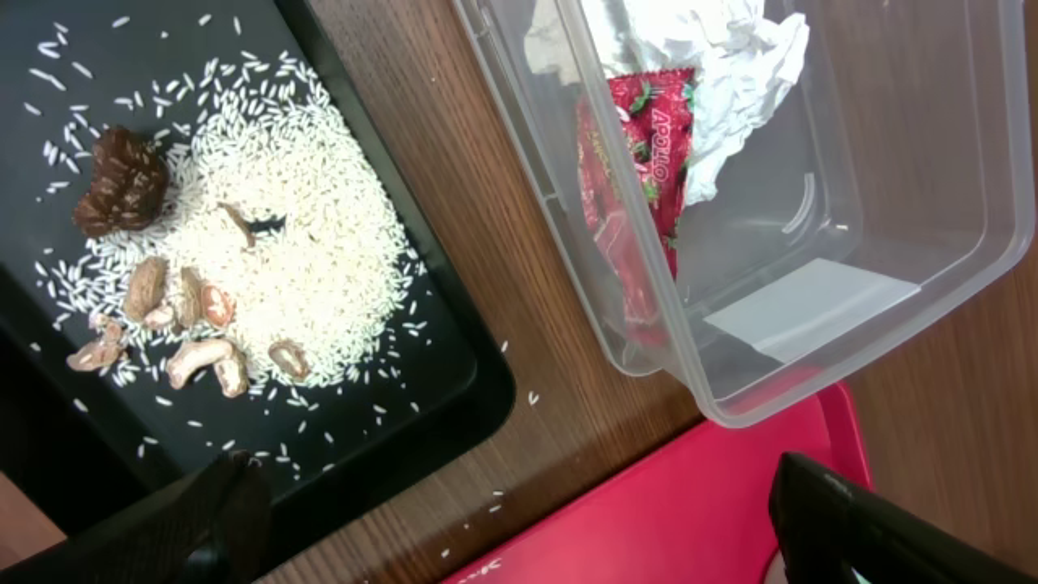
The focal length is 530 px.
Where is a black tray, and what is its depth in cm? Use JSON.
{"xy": [386, 453], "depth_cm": 27.4}
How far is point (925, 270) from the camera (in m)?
0.252
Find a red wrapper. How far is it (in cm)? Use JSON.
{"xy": [651, 94], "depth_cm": 25.3}
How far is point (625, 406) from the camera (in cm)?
31.8
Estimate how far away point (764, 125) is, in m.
0.304
